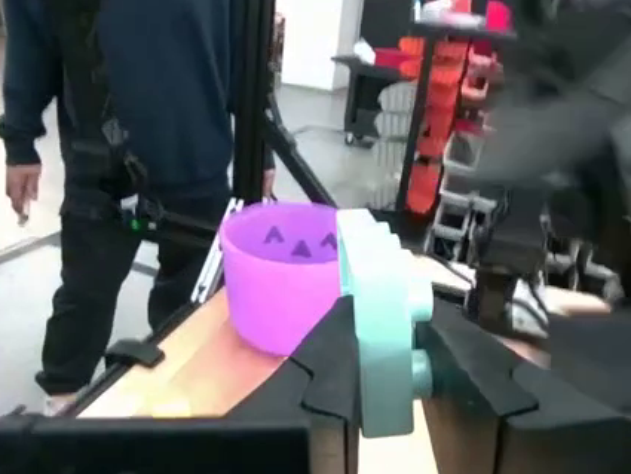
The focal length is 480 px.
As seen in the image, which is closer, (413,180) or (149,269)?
(149,269)

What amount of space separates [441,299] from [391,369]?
62.7cm

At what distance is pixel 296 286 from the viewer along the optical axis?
0.483m

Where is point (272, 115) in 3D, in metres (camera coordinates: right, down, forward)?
(-0.055, -0.159, 0.632)

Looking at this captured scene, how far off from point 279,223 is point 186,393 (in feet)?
0.783

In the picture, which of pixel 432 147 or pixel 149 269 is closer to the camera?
pixel 149 269

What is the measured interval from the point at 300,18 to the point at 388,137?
302.8cm

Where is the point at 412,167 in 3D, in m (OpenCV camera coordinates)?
(0.558, -0.401, 2.744)

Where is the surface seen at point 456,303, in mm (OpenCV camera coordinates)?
(203, 96, 679)

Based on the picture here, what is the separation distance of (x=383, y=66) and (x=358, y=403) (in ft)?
11.799

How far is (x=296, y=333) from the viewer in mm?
520

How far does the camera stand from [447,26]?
7.501 ft

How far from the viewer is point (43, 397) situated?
155.0 cm

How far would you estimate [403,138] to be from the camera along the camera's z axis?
2.737 metres

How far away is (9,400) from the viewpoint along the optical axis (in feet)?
5.004

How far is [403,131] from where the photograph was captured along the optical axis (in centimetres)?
272.5

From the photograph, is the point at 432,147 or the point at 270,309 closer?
the point at 270,309

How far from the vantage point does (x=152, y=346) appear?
21.29 inches

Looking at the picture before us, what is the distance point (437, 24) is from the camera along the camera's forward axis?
2.342m

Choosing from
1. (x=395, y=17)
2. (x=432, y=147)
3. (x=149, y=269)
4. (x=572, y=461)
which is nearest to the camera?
(x=572, y=461)

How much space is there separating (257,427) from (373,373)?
53 millimetres

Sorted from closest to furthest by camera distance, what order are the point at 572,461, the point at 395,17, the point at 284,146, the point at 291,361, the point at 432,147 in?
the point at 572,461
the point at 291,361
the point at 284,146
the point at 432,147
the point at 395,17

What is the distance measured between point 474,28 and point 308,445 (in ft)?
8.284
